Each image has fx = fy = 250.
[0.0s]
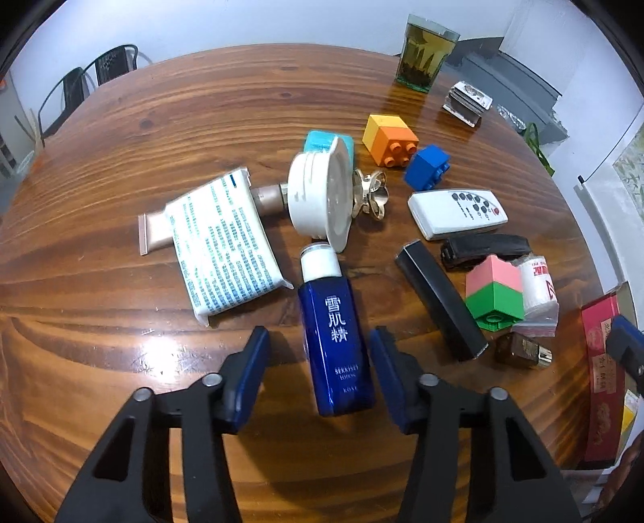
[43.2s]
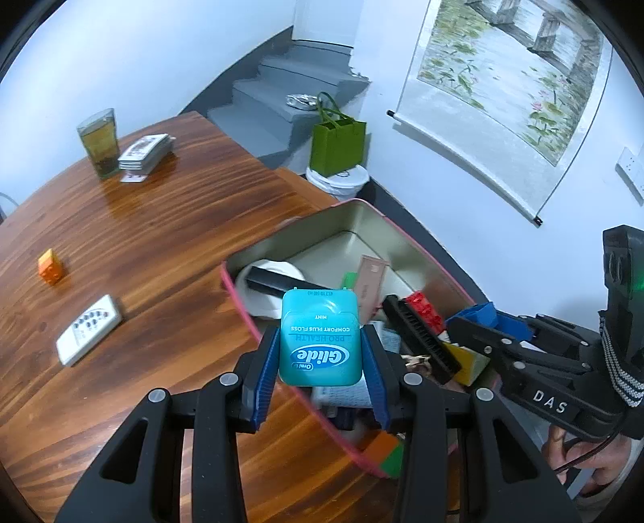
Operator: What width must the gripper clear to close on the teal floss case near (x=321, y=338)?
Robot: 3.7 centimetres
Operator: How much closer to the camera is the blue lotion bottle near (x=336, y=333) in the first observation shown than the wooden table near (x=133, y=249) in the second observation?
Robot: 14.8 centimetres
